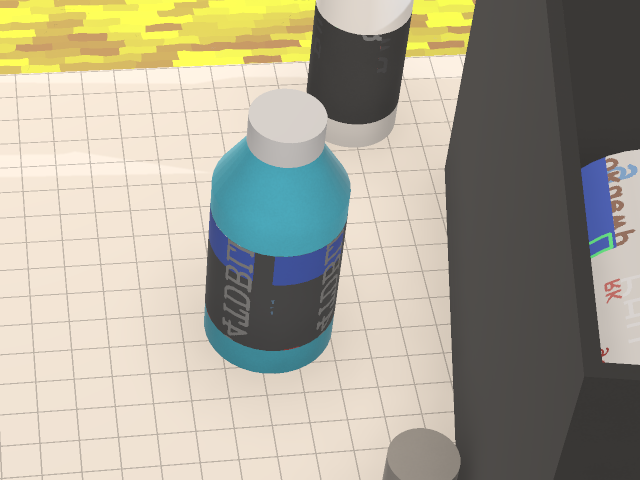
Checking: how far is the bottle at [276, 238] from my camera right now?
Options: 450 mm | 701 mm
701 mm
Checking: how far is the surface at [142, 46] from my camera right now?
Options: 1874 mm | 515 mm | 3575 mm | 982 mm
1874 mm
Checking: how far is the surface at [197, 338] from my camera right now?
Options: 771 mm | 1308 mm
771 mm
